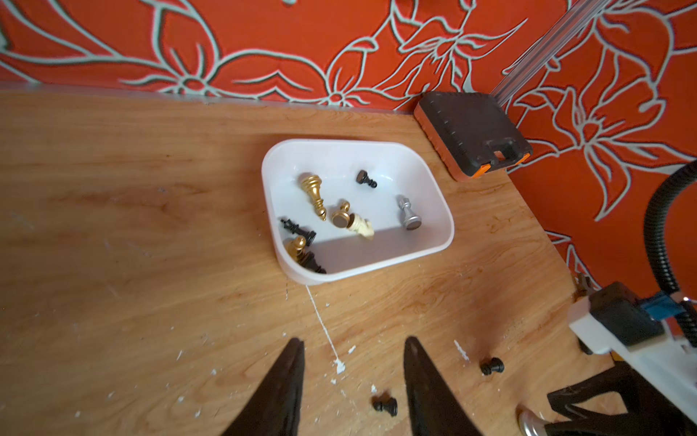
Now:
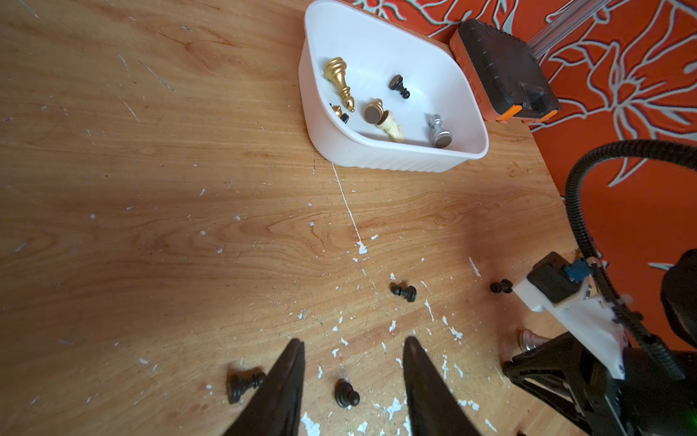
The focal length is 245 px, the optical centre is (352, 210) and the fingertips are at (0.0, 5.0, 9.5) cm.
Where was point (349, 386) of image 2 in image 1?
out of view
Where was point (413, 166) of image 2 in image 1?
[384, 265]
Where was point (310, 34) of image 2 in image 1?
[267, 182]
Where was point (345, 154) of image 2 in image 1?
[311, 279]
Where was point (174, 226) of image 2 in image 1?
[153, 401]
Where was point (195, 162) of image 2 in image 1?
[172, 324]
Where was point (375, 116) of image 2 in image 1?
[342, 222]
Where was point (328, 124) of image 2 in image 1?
[290, 266]
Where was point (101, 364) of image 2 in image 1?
out of view
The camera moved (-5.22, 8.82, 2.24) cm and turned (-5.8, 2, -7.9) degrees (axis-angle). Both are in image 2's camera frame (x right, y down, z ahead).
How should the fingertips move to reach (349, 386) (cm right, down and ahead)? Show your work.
In image 1: out of view, so can't triangulate
Estimated depth ~ 19.6 cm
Right of the camera ~ -0.3 cm
Down from the camera ~ 13.2 cm
From the fingertips = (right, down, depth) - fingertips = (-0.3, 13.2, 19.6) - (0.0, 5.0, 9.5) = (-0.3, 8.2, 10.1) cm
Between the fingers? no
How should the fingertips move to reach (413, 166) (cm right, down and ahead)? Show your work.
In image 1: (384, 265)
Lens distortion: small, but non-square pixels can throw off triangulation
Estimated depth ~ 29.8 cm
Right of the camera ~ 7.4 cm
Down from the camera ~ -5.0 cm
From the fingertips = (right, down, depth) - fingertips = (7.4, -5.0, 29.8) - (0.0, 5.0, 9.5) = (7.4, -10.0, 20.3) cm
Between the fingers? no
